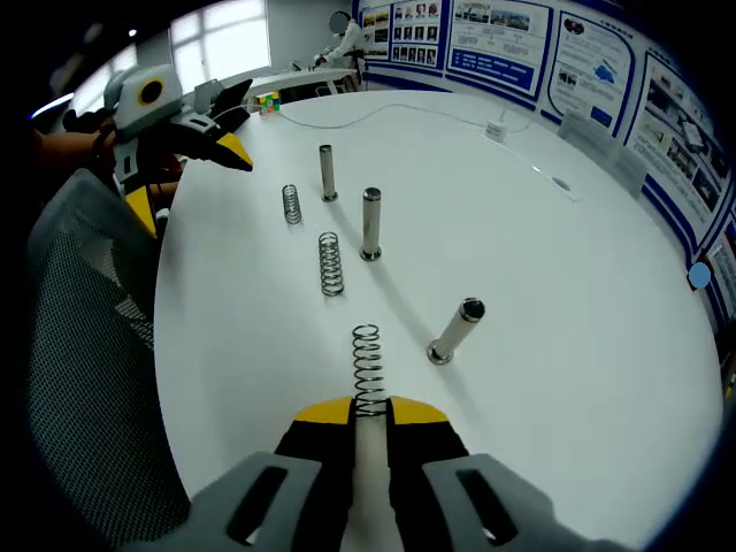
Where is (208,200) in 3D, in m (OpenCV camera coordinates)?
(-0.209, -0.106, 0.246)

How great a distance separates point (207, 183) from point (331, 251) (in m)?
0.26

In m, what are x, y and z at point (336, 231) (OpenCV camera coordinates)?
(-0.031, -0.045, 0.207)

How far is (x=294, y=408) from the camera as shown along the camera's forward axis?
0.403ft

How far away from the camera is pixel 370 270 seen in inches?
7.17

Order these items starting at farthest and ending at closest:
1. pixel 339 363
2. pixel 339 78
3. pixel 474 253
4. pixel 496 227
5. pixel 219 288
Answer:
1. pixel 339 78
2. pixel 496 227
3. pixel 474 253
4. pixel 219 288
5. pixel 339 363

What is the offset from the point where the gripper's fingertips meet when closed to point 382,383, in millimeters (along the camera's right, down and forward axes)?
(2, -3, 9)

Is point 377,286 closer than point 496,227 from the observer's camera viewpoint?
Yes

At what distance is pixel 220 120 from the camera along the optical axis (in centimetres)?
37.2

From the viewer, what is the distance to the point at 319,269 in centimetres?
18.2

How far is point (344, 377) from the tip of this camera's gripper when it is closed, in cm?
2.4

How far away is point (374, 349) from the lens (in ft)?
0.48

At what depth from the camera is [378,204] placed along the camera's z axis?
147 millimetres

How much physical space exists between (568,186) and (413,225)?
1.198ft

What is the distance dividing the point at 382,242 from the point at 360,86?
279.7cm

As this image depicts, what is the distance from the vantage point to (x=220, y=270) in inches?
7.09

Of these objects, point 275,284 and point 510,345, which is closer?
point 510,345

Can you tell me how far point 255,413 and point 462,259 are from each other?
19.0 cm

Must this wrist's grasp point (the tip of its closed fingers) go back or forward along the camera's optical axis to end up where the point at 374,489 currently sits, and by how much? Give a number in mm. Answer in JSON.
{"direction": "back", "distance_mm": 29}

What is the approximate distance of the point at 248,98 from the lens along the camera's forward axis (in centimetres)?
131.0

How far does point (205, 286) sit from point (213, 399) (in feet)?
0.32

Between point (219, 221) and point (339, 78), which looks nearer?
point (219, 221)

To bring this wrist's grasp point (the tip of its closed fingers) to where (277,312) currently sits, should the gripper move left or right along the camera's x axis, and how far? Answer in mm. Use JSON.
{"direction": "left", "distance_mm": 70}

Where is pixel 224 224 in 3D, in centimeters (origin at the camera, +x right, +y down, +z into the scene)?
(-15.5, -6.2, 21.5)

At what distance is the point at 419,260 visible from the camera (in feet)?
0.62

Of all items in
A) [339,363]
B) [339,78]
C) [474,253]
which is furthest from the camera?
[339,78]

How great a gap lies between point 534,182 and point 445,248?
0.828 ft
